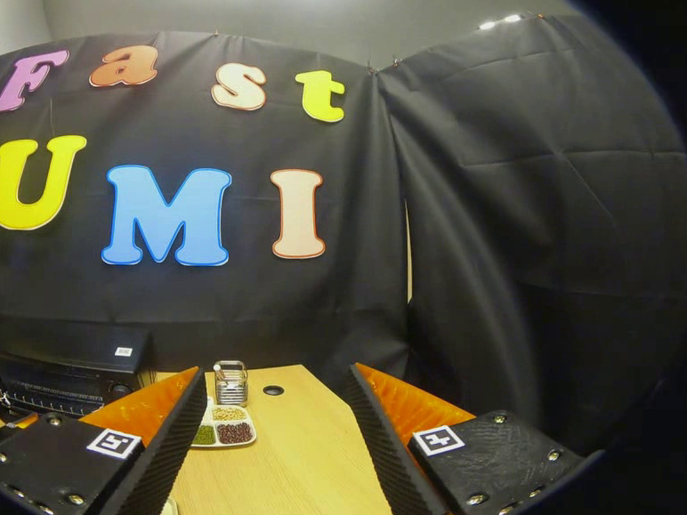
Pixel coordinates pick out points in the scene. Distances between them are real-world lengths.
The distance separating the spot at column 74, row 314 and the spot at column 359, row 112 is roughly 46in.
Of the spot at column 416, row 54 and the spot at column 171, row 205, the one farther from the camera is the spot at column 416, row 54.
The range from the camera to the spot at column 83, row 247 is 19in.
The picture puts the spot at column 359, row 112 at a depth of 37in.
